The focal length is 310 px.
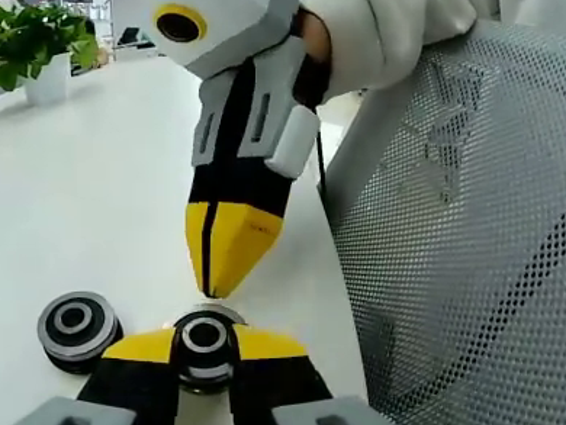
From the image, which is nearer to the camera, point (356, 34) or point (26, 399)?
point (26, 399)

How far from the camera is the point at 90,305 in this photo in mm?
126

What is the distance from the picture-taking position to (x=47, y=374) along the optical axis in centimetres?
10.1

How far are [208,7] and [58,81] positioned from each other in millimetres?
740

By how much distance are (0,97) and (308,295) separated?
1.400 m

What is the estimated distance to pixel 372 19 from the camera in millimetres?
177

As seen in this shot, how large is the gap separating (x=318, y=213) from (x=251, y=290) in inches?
3.94

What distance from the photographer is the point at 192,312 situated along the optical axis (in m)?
0.133

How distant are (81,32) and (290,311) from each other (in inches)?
32.04

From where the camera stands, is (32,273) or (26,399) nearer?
(26,399)

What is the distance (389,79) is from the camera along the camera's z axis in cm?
21.2

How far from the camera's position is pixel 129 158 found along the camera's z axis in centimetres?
31.4

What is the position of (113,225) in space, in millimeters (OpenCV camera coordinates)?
(-129, 12, 210)

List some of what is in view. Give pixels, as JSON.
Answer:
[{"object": "dark rubber ring", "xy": [205, 337]}]

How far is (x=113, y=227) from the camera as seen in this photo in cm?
20.9

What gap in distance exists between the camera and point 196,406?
111mm

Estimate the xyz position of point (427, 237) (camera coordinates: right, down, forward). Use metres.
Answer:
(0.099, 0.018, 0.193)
